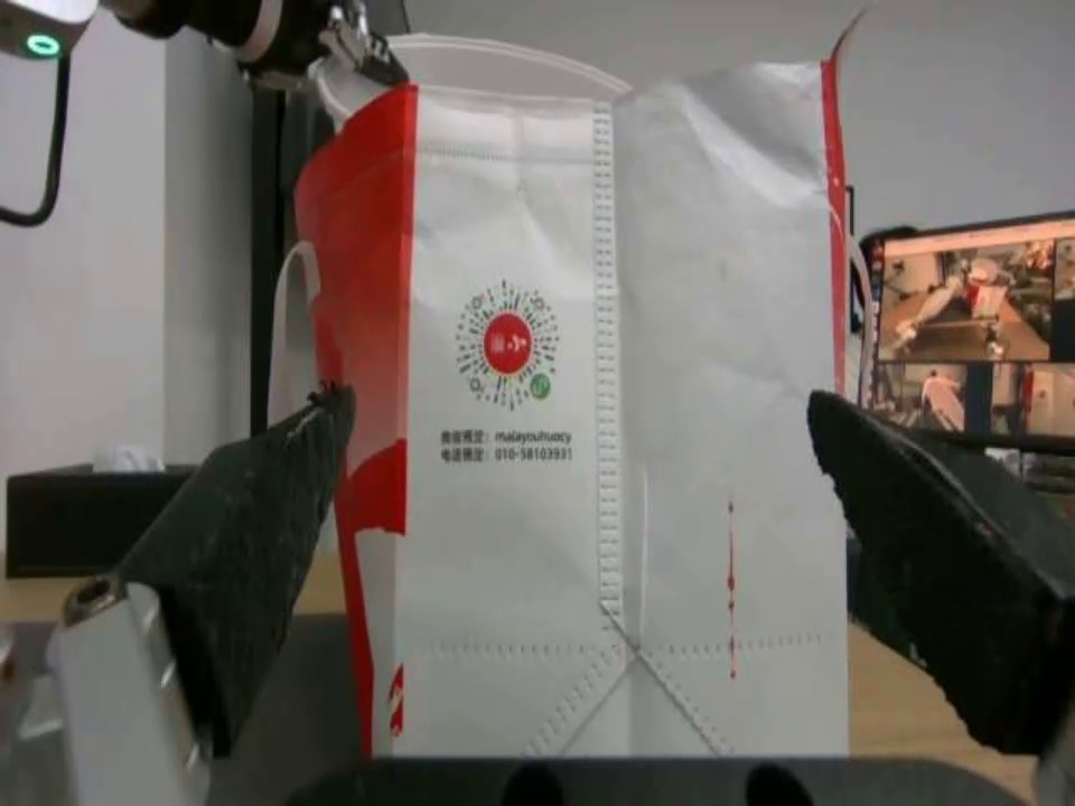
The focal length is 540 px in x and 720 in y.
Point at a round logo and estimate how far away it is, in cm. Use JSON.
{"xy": [510, 343], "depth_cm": 24.8}
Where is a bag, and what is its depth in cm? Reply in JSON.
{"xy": [580, 300], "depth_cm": 25.3}
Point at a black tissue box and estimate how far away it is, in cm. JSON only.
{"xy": [76, 518], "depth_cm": 66.9}
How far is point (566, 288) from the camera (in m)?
0.254
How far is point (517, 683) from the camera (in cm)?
23.0
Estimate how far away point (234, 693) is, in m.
0.076
